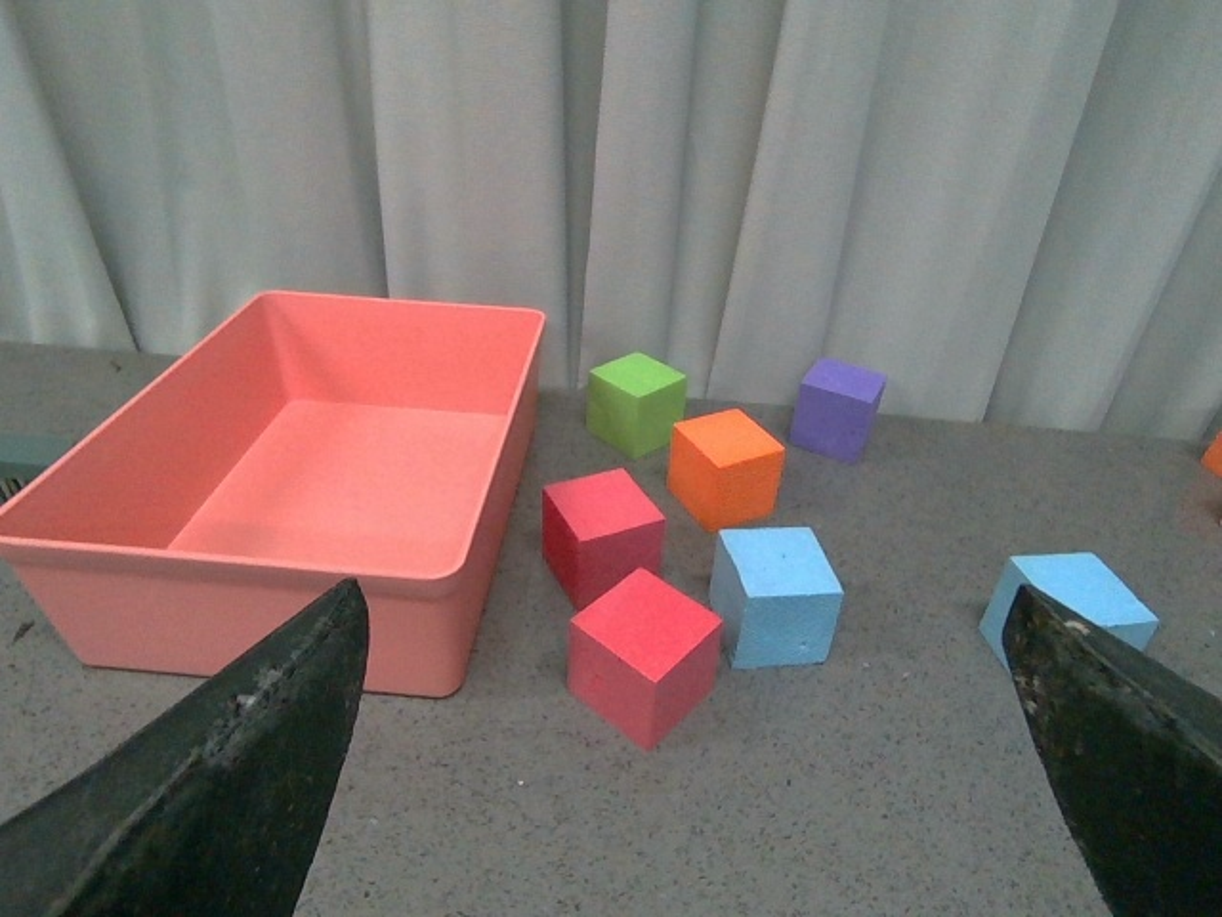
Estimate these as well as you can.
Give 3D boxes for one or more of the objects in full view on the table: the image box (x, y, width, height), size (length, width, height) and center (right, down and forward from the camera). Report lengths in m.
- red cube: [569, 569, 153, 182], [0.062, 0.060, 0.060], [0.019, 0.114, 0.417] m

